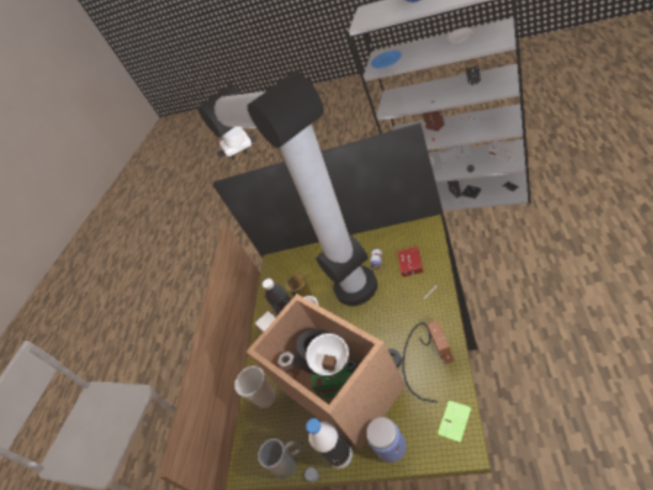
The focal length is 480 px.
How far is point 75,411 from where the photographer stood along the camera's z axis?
2.206 m

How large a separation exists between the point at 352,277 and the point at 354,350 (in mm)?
237

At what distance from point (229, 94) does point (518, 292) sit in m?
1.701

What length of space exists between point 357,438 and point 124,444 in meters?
1.292

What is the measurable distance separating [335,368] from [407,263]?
44.9cm

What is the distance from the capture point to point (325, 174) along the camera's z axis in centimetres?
111.0

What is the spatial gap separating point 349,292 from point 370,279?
7.9 cm

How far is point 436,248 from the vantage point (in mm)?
1517

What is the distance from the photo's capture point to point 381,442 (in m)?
1.075

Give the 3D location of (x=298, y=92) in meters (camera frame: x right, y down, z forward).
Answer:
(-0.055, -0.295, 0.926)

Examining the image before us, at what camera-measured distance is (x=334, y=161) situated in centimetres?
146.0

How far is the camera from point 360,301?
1458mm

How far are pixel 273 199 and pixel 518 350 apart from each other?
133.8 centimetres

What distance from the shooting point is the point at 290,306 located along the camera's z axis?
127.1cm

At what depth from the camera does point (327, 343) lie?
4.023ft

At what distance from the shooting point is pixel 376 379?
3.710ft

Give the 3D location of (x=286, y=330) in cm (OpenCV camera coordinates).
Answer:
(-10.7, 22.9, 128.7)

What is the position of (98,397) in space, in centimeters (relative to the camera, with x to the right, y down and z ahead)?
(-105.6, 70.5, 221.5)
